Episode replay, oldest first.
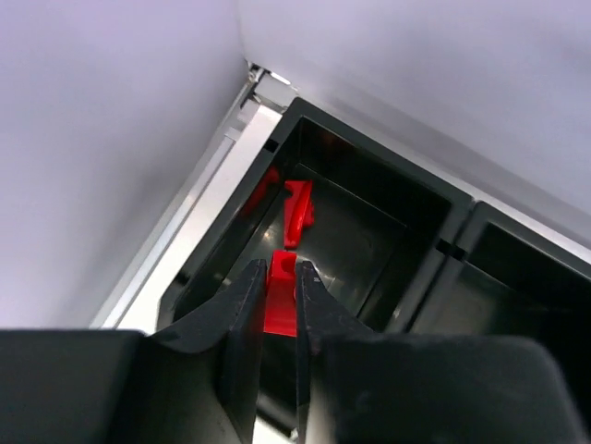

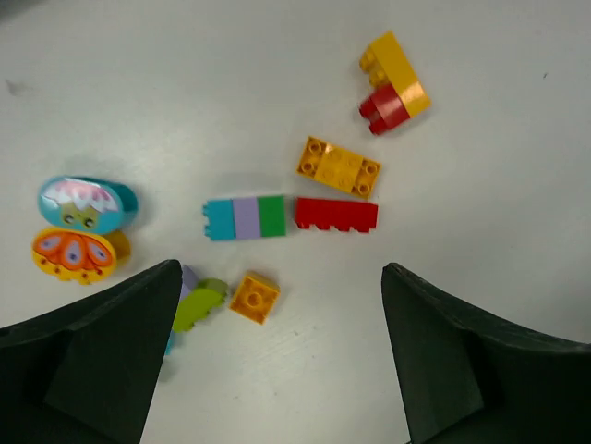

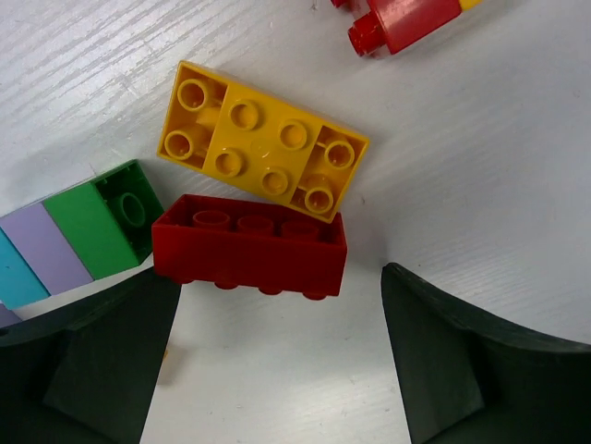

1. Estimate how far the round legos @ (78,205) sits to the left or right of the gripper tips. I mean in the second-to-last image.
153 millimeters to the left.
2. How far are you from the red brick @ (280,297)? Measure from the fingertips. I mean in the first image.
About 13 millimeters straight-line.
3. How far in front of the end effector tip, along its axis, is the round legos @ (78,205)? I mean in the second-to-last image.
98 millimeters.
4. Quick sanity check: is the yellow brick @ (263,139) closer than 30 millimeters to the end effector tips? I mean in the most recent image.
no
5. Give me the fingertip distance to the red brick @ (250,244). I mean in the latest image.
Distance is 37 millimeters.
